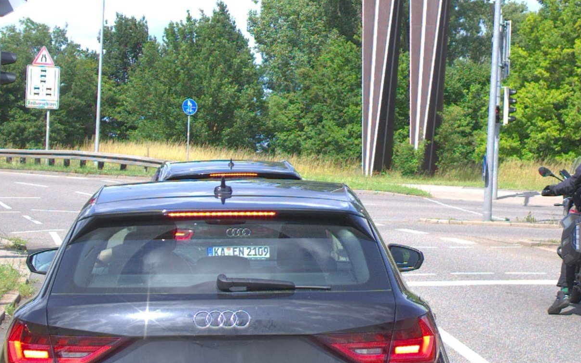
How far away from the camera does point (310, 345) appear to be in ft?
18.7

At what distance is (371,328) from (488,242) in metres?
21.9

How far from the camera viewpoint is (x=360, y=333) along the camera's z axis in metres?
5.80

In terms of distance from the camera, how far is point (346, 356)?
5.73 m

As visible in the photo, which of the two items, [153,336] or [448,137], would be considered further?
[448,137]

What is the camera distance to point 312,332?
581 centimetres

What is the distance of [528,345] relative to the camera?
13074 millimetres

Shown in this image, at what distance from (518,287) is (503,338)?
204 inches

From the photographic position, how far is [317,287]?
6.07 meters

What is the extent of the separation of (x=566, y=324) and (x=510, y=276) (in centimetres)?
513

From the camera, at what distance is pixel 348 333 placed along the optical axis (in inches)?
229

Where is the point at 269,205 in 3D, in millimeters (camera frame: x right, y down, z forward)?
(-79, 89, 6223)

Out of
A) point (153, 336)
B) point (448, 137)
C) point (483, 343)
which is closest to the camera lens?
point (153, 336)

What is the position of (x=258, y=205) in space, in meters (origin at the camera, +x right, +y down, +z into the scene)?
(-0.12, 0.09, 6.17)

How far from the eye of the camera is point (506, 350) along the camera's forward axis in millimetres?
12662

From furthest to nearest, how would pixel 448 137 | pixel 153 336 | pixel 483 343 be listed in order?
pixel 448 137 > pixel 483 343 > pixel 153 336

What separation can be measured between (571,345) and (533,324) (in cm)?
155

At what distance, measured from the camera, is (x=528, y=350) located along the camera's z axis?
1284 cm

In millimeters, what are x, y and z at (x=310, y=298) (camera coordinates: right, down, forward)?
(69, 405, 5761)

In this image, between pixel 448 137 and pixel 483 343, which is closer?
pixel 483 343

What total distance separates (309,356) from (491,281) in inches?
532

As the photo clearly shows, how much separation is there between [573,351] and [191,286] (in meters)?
6.29
